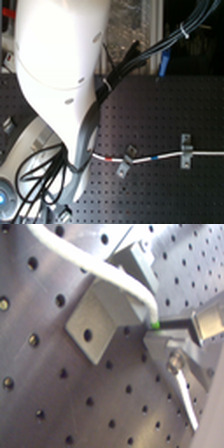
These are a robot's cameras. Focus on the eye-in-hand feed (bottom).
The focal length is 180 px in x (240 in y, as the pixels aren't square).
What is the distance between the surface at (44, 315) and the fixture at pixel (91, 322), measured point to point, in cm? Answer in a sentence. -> The Euclidean distance from the surface at (44, 315) to the fixture at pixel (91, 322) measures 3.1 centimetres.
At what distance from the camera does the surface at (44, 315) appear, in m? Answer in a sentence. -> In camera coordinates, the surface at (44, 315) has a depth of 0.106 metres.
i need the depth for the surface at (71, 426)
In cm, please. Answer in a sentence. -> The camera sees the surface at (71, 426) at a depth of 11.7 centimetres.
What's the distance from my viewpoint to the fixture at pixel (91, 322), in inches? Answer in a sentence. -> The distance from the camera to the fixture at pixel (91, 322) is 4.8 inches.
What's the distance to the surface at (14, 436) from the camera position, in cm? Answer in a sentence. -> The z-distance from the camera to the surface at (14, 436) is 9.5 centimetres.
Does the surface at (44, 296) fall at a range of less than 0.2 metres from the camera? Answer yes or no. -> yes
